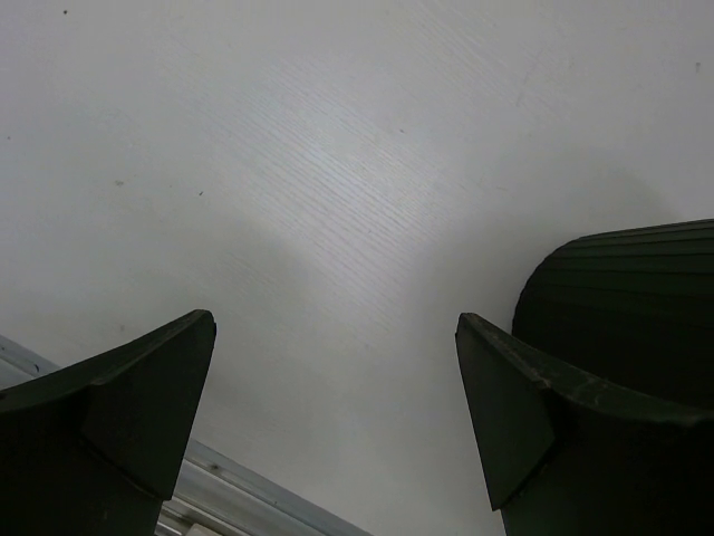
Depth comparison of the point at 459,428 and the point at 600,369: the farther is the point at 459,428.
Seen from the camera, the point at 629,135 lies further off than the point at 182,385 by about 11 inches.
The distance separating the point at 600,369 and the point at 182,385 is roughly 10 inches.
